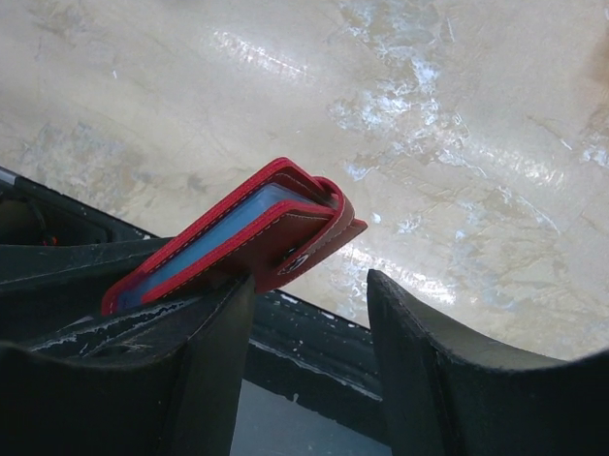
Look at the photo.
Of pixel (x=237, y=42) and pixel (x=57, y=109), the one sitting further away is pixel (x=57, y=109).
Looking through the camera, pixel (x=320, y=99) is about 345 mm away.
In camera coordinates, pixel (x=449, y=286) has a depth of 356 mm.
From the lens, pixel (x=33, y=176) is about 427 mm away.
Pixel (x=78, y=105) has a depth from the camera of 397 mm.
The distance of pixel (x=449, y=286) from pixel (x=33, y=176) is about 459 mm.
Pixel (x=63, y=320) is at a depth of 124 mm.
